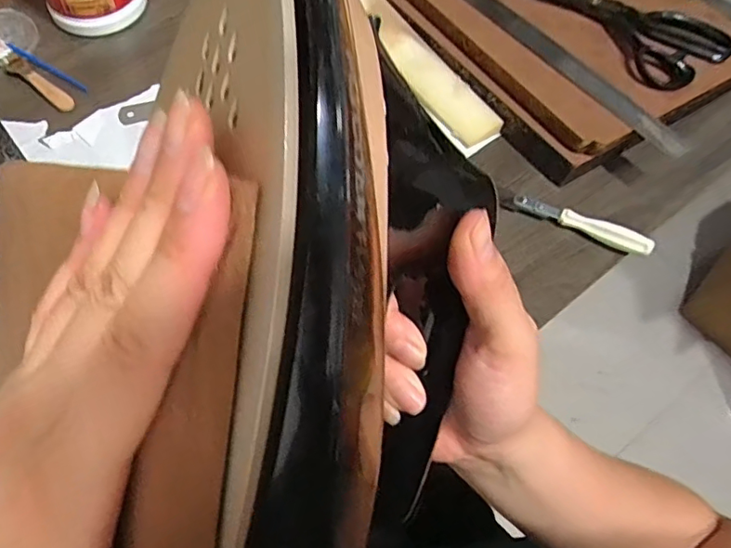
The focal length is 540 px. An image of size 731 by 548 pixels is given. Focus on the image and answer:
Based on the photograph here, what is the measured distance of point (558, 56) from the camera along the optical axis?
0.580 metres

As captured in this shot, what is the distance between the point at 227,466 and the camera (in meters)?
0.129

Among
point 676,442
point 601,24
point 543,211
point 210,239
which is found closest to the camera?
point 210,239

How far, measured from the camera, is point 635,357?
1342 mm

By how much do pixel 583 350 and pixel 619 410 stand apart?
0.538ft

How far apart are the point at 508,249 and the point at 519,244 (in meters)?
0.010

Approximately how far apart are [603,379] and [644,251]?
837 mm

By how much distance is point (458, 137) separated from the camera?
1.878 ft

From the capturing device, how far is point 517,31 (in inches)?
23.73

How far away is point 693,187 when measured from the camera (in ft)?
1.883

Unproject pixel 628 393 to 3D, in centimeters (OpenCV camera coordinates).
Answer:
(57.1, 26.8, 129.0)

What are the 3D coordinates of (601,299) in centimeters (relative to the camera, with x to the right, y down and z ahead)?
(53.2, 6.2, 133.8)

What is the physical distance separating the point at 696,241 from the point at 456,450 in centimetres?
158.9

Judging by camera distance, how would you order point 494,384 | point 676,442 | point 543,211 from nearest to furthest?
1. point 494,384
2. point 543,211
3. point 676,442

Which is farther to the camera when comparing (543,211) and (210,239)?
(543,211)

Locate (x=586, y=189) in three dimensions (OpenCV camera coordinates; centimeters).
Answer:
(20.4, -8.0, 55.0)

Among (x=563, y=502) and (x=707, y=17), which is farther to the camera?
(x=707, y=17)

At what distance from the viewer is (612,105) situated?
0.549m

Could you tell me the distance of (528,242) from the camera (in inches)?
20.39

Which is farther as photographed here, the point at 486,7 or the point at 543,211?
the point at 486,7

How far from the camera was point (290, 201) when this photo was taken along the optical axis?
0.117 metres

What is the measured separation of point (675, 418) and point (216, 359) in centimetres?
144.8

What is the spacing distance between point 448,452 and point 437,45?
1.569ft
